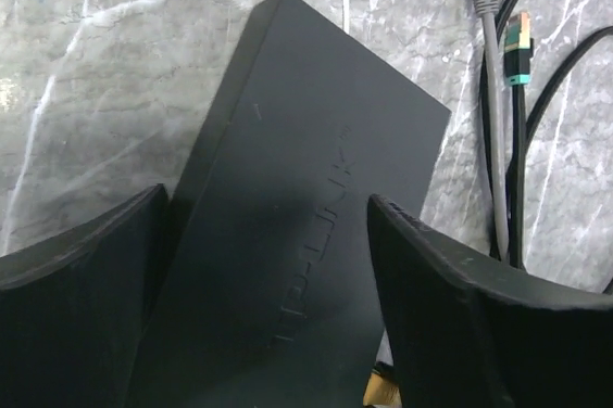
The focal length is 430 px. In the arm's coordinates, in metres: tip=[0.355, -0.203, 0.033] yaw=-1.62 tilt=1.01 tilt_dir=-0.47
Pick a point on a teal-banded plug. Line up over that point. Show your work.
Teal-banded plug: at (517, 34)
Spot straight below the gripper: (266, 201)
Gap right in the picture: about 0.174 m
Gap up in the picture: about 0.089 m
Picture right, in the arm's axes = (cos(yaw), sin(yaw)) = (cos(-1.62), sin(-1.62)) = (-0.049, -0.999)
Picture up, in the arm's axes = (-sin(yaw), cos(yaw)) = (0.999, -0.049)
Move = gap right * picture right + gap up * picture up = 0.174 * (-0.049, -0.999) + 0.089 * (0.999, -0.049) = (0.080, -0.178) m
New position = tip + move = (0.355, -0.203) + (0.080, -0.178) = (0.435, -0.381) m
Distance to move = sqrt(0.080^2 + (-0.178)^2) = 0.195 m
Lined up before moving (within 0.02 m)? 0.195 >= 0.02, so no
